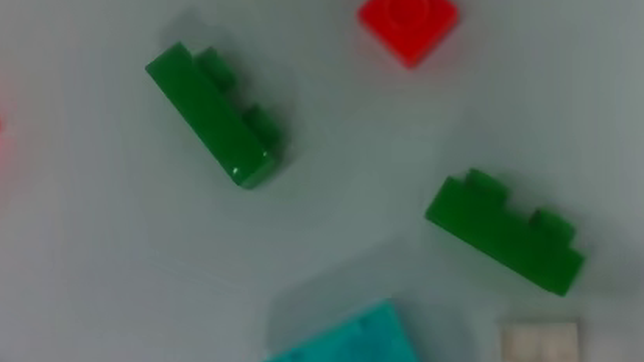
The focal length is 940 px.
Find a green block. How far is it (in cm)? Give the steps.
Pixel: (468, 208)
Edges: (442, 187), (579, 269)
Span in the image = √((579 − 442)² + (269 − 187)²) = 160 px
Real span ≈ 3.1 cm
Distance from the camera = focal length × real span ÷ span in the image = 940 × 3.1 ÷ 160 = 18.2 cm
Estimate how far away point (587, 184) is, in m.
0.201
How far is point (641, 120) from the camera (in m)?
0.202
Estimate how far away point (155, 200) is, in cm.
20.6
